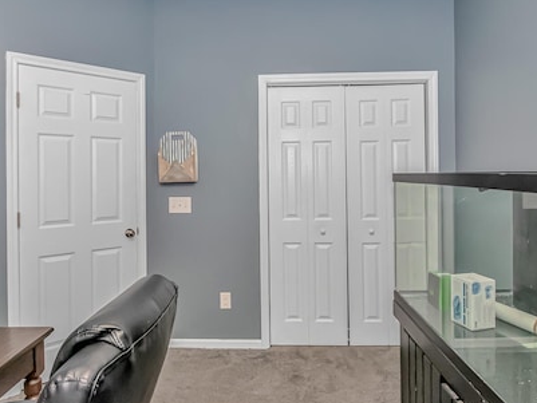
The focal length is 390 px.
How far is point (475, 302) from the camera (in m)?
1.396
